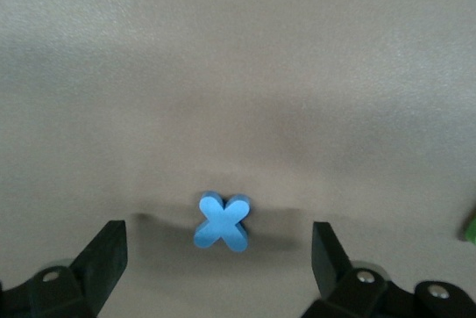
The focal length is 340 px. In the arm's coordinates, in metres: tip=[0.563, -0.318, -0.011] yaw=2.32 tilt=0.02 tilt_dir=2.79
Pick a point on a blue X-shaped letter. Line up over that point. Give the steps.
Blue X-shaped letter: pixel (223, 220)
Where the gripper would land: (219, 243)
Offset right in the image ≈ 0.002 m
Offset up in the image ≈ 0.016 m
Image right, in the arm's axes = (cos(yaw), sin(yaw)) = (cos(2.32), sin(2.32)) = (-0.681, 0.732)
Image up, in the arm's axes = (-sin(yaw), cos(yaw)) = (-0.732, -0.681)
Move = offset right * image right + offset up * image up = 0.002 * (-0.681, 0.732) + 0.016 * (-0.732, -0.681) = (-0.013, -0.009) m
Target = tip + move = (0.563, -0.318) + (-0.013, -0.009) = (0.550, -0.327) m
Length of the move = sqrt((-0.013)^2 + (-0.009)^2) = 0.016 m
Lined up already (within 0.02 m)? 0.016 < 0.02, so yes
